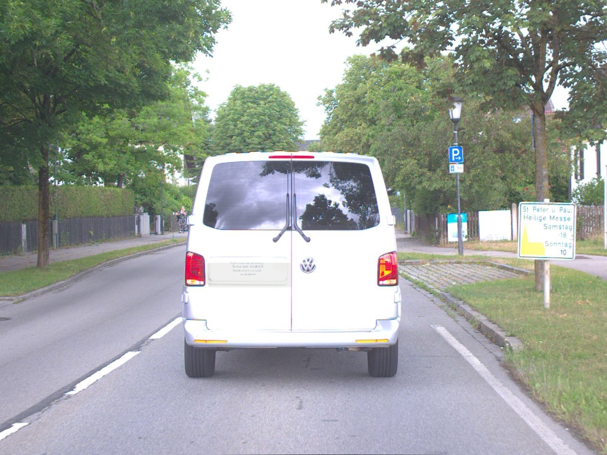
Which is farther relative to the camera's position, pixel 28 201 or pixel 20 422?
pixel 28 201

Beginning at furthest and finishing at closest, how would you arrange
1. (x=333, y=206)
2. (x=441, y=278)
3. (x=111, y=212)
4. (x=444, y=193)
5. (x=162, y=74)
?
(x=111, y=212) → (x=444, y=193) → (x=162, y=74) → (x=441, y=278) → (x=333, y=206)

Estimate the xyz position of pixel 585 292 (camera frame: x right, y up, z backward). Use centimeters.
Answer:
(443, -101, -2033)

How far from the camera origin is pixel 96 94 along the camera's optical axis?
99.2 ft

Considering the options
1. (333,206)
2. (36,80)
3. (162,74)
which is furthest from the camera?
(162,74)

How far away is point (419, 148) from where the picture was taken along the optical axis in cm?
4257

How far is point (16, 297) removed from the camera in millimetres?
22956

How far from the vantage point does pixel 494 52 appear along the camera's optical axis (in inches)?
688

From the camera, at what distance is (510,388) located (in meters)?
10.9

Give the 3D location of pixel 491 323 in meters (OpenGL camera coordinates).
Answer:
(2.32, -1.18, -15.99)

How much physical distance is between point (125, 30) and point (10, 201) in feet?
52.5

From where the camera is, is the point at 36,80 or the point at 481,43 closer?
the point at 481,43

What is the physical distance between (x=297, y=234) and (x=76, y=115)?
2090 cm

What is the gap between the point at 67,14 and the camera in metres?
20.9

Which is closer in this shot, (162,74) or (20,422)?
(20,422)

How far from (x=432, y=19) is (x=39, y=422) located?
10.4m

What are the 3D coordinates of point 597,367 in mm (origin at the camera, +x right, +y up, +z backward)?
(2617, -1242, -11524)

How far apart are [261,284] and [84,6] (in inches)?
473

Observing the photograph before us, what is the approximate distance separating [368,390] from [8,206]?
100 ft

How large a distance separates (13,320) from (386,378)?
380 inches

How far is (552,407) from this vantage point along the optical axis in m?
9.76

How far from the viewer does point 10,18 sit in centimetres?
2016

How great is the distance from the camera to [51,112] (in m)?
36.4
